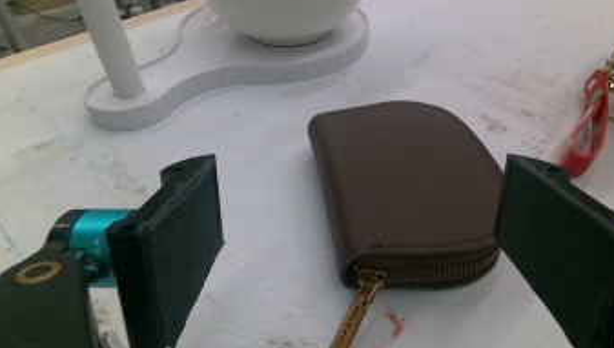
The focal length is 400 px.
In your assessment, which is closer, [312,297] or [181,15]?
[312,297]

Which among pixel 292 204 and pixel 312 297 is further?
pixel 292 204

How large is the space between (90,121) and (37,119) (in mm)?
38

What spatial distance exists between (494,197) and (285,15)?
193 millimetres

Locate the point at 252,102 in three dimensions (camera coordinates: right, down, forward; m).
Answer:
(-0.039, -0.052, 0.290)

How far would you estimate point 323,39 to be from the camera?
1.101 ft

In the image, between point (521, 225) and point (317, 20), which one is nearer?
point (521, 225)

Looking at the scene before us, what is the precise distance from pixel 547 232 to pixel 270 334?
11.5 centimetres

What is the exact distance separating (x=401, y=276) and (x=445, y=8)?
1.196 feet

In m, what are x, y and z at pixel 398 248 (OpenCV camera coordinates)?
(0.037, 0.030, 0.158)

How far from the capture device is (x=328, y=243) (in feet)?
0.637

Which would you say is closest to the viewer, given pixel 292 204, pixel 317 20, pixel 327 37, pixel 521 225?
pixel 521 225

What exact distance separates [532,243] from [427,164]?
0.107m

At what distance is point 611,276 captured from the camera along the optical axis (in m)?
0.066

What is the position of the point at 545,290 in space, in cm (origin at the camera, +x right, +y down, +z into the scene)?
(5.3, 2.6, 8.5)

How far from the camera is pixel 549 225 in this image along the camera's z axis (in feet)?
0.275

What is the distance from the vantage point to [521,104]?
282mm

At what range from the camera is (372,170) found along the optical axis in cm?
19.2

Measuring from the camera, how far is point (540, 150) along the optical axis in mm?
243

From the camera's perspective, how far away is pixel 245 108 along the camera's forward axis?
28.5 centimetres

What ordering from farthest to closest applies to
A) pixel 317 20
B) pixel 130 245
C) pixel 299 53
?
pixel 299 53
pixel 317 20
pixel 130 245

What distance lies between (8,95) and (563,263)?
1.199 ft

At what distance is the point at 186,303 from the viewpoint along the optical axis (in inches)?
3.24
